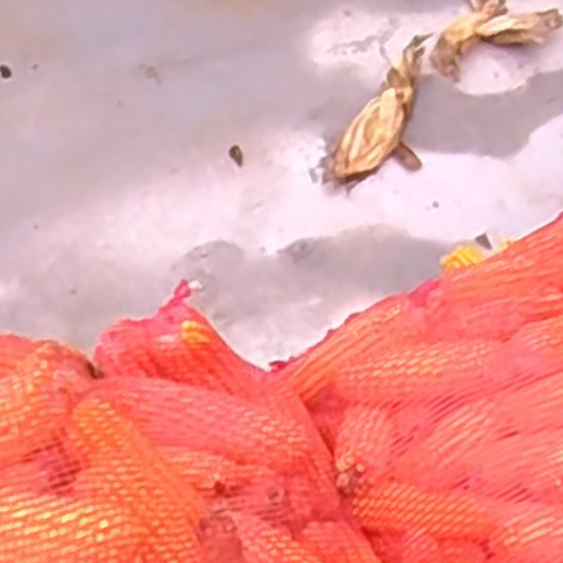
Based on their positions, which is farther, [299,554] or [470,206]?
[470,206]

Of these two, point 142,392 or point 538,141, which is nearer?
point 142,392

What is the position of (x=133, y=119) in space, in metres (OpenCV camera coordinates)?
(-0.256, -0.281, 1.677)

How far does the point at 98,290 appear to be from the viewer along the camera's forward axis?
155.1 centimetres

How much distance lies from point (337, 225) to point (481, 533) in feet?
2.66

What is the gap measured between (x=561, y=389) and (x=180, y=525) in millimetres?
378

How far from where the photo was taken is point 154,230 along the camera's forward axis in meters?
1.58

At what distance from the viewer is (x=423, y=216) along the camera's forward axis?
1570mm

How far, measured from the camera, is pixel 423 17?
5.699ft

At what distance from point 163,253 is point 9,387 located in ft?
3.06

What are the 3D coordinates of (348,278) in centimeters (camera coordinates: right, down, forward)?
(10.7, -0.4, 150.9)

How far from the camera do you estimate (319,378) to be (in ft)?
2.99

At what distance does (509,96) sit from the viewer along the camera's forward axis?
5.453ft

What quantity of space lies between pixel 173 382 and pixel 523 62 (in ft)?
3.60

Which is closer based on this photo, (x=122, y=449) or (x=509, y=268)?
(x=122, y=449)

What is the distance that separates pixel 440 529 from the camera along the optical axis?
0.83 meters

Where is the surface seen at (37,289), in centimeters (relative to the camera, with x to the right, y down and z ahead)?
(-38.7, 1.2, 154.2)

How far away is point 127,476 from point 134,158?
108.4 cm

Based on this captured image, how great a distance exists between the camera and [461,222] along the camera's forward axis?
1575 millimetres

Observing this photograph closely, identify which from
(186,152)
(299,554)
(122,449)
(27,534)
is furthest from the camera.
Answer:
(186,152)

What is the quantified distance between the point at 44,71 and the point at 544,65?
892 mm

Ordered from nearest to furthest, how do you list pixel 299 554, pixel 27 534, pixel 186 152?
pixel 27 534 < pixel 299 554 < pixel 186 152

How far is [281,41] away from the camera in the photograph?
1738 mm
